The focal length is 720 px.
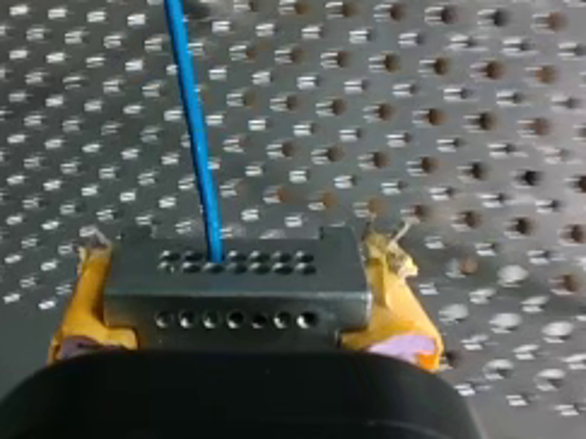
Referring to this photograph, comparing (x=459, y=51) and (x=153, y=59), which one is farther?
(x=153, y=59)

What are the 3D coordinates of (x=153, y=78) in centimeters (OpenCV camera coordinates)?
(-6.3, -6.4, 32.3)

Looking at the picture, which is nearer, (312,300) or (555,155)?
(312,300)

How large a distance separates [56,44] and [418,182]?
0.579ft

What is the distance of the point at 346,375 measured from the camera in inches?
3.27

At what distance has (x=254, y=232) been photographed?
12.68 inches

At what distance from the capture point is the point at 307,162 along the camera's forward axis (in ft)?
1.028

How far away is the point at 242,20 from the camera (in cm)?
31.1

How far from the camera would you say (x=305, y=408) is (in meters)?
0.078

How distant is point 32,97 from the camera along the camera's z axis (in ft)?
1.105

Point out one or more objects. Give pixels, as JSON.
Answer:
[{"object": "thin blue cable", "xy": [191, 92]}]

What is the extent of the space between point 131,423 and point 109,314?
4.3 centimetres

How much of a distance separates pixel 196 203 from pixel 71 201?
0.064 metres

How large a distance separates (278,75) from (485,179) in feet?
0.315

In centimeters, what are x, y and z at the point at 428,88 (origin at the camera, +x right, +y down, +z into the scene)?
(5.4, -5.3, 29.9)

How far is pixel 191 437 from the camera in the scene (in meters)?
0.073

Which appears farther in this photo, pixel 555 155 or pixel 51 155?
pixel 51 155

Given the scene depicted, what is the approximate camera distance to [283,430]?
7.5 centimetres
